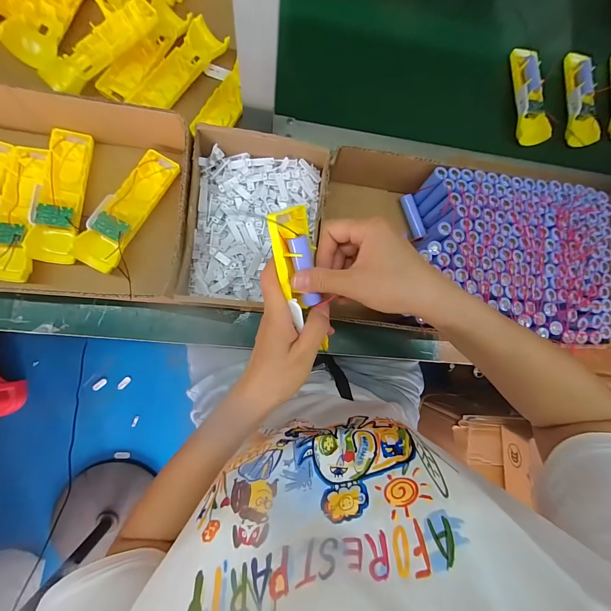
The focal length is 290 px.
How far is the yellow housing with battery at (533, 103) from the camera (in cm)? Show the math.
Edges: (525, 49), (533, 146)
Actual size ~ 15.6 cm
Size in the image = sqrt((533 - 525)**2 + (146 - 49)**2) = 97 px
Distance from the camera = focal length * actual size / size in the image = 290 * 15.6 / 97 = 46.6 cm
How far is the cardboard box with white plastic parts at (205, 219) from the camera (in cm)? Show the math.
Edges: (259, 132), (237, 307)
Actual size ~ 22.5 cm
Size in the image = sqrt((259 - 237)**2 + (307 - 132)**2) = 176 px
Distance from the camera = focal length * actual size / size in the image = 290 * 22.5 / 176 = 37.1 cm
